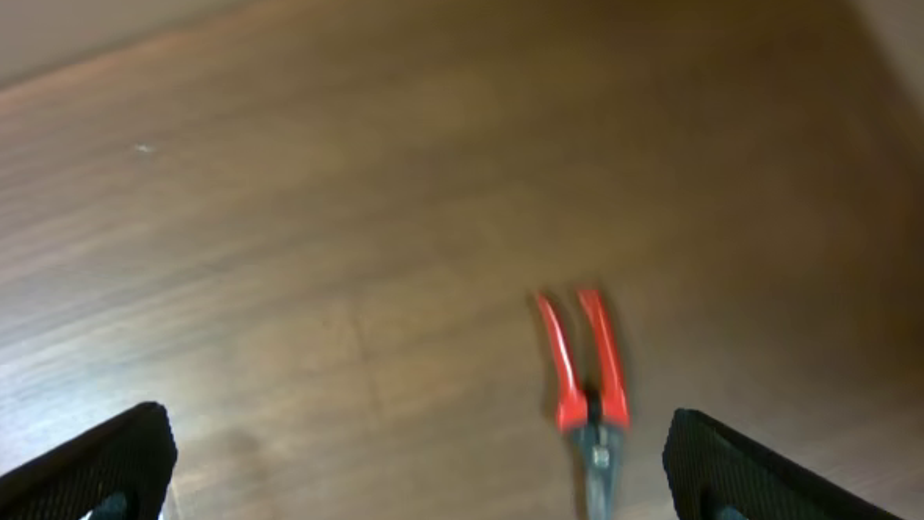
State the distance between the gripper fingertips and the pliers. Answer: 313 mm
